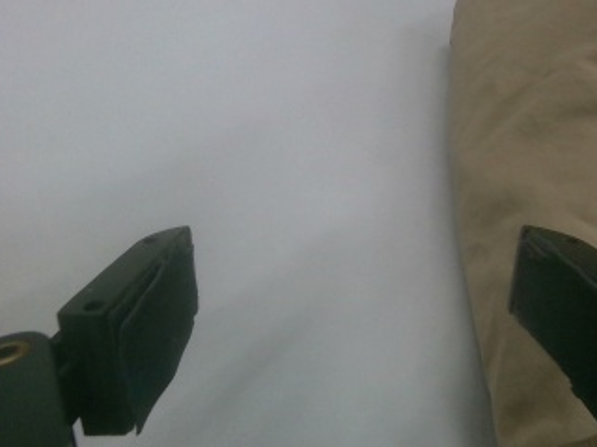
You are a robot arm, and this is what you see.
camera range to the point at (314, 64) ... 26.0 cm
the point at (129, 220) compared to the point at (286, 110), nearer ... The point at (129, 220)
camera-to-point at (222, 164) distance ... 20.4 cm
farther from lens, the point at (368, 28) or the point at (359, 215) ... The point at (368, 28)
